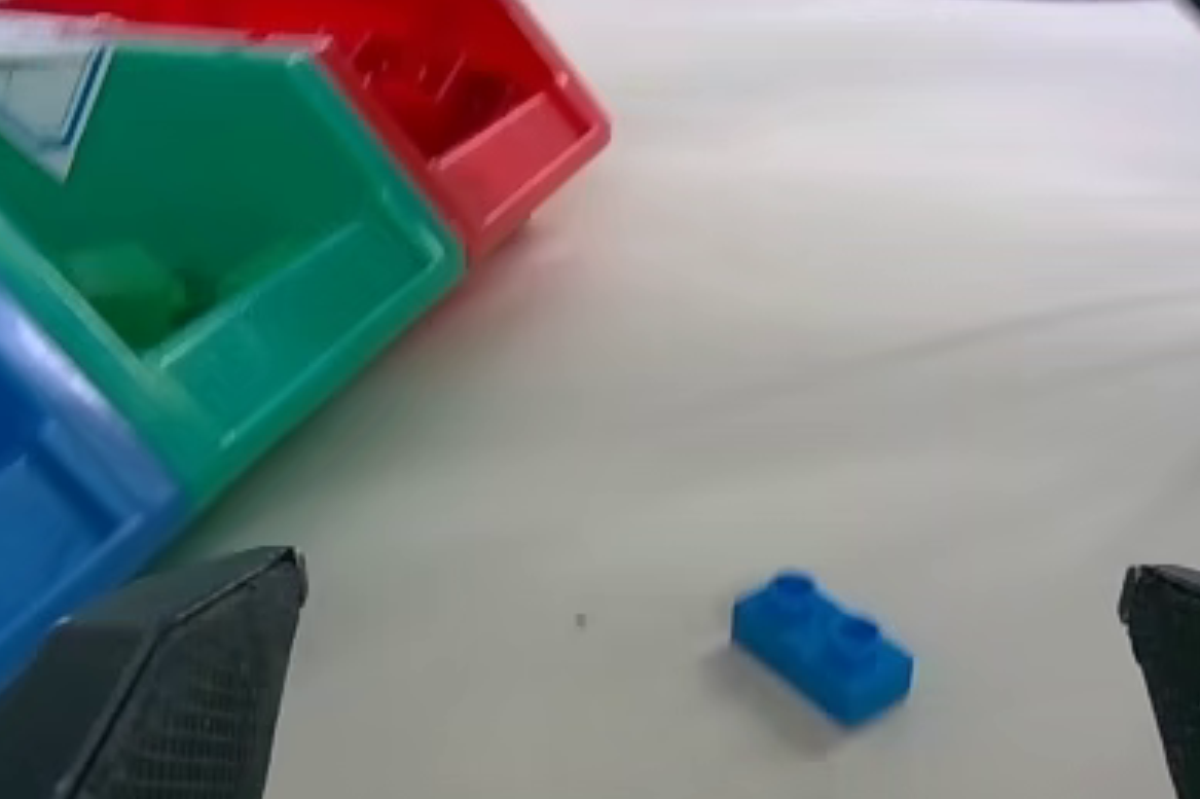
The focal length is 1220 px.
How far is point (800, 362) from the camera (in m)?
0.310
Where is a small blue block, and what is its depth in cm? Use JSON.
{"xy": [791, 624], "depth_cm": 21.0}
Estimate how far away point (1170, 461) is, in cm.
26.9
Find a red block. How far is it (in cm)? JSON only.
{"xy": [439, 53], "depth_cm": 38.7}
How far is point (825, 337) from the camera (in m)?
0.322
